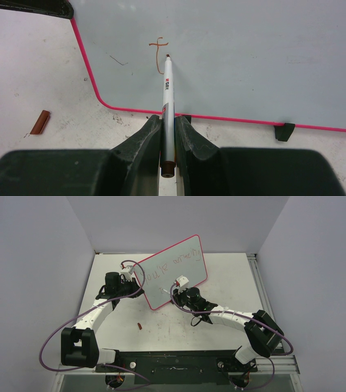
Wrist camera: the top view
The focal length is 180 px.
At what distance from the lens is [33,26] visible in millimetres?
373

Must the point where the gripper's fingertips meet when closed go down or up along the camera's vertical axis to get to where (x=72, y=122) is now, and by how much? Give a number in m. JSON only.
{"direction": "down", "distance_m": 0.023}

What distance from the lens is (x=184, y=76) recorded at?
0.22 m

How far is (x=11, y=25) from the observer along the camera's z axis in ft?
1.24

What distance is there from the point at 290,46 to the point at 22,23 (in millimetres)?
496

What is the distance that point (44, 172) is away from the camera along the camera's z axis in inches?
1.16

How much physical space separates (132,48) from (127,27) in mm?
24

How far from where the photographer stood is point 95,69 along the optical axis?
0.23m

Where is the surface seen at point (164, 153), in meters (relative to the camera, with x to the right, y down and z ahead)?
(-0.004, 0.035, 0.109)

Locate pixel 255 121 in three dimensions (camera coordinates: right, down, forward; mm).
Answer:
(120, 35, 253)

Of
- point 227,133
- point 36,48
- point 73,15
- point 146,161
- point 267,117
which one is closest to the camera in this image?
point 146,161

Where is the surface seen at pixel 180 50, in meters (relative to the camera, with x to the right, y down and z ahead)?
(0.010, -0.053, 0.199)

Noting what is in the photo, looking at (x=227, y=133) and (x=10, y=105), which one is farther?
(x=10, y=105)

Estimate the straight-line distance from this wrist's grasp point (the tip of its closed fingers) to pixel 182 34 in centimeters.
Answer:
9.4

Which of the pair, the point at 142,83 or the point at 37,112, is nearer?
the point at 142,83

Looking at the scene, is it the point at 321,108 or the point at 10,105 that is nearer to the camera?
the point at 321,108

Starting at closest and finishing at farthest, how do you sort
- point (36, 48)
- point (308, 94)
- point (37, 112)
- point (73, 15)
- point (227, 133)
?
point (73, 15)
point (308, 94)
point (227, 133)
point (37, 112)
point (36, 48)

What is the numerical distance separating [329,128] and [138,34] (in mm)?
282

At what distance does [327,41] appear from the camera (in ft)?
0.56

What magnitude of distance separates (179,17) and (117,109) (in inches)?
6.54

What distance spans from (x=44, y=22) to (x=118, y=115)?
0.911ft

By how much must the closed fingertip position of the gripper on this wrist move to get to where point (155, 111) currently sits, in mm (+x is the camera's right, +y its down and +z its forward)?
(-21, 3, 118)

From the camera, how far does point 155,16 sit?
17.9 cm

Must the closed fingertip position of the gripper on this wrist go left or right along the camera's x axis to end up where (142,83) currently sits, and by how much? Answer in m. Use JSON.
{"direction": "left", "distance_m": 0.037}

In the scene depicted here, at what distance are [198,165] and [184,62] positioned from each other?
0.18 metres

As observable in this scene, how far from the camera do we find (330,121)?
0.766ft

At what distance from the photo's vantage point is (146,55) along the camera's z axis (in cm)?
20.9
